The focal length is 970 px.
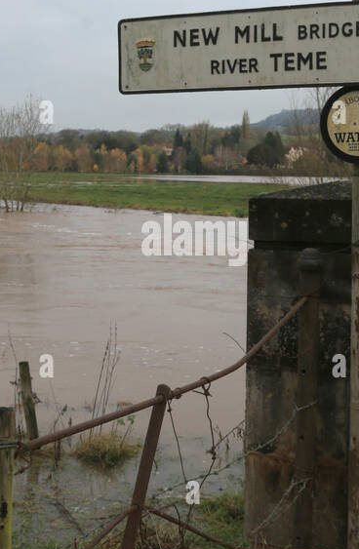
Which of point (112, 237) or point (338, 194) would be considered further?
point (112, 237)

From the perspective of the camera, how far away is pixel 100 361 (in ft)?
46.4

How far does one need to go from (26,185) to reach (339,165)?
21.0 meters

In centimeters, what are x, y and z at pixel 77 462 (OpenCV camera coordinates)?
(-95, 176, 910)

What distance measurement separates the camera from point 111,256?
3065 centimetres

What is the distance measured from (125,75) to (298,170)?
115 feet

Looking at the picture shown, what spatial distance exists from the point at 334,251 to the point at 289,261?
0.24m

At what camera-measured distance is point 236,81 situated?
4.16 metres

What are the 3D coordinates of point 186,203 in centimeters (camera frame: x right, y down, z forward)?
(44, -424, 5796)

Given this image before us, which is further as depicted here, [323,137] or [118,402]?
[118,402]

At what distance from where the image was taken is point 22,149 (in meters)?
52.9

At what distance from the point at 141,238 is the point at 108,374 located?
86.8ft

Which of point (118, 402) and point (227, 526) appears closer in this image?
point (227, 526)

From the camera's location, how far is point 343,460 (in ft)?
14.9

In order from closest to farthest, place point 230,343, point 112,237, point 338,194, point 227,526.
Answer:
point 338,194 < point 227,526 < point 230,343 < point 112,237

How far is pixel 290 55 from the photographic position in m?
4.07

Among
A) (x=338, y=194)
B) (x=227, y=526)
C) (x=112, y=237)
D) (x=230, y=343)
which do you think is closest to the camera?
(x=338, y=194)

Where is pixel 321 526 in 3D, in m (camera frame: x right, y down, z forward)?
(0.68, 1.21, 4.65)

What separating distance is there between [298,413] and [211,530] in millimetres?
2089

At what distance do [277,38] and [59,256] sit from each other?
87.5 feet

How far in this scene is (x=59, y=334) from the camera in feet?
53.2

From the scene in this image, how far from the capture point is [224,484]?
8334 mm

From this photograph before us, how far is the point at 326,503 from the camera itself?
15.1ft
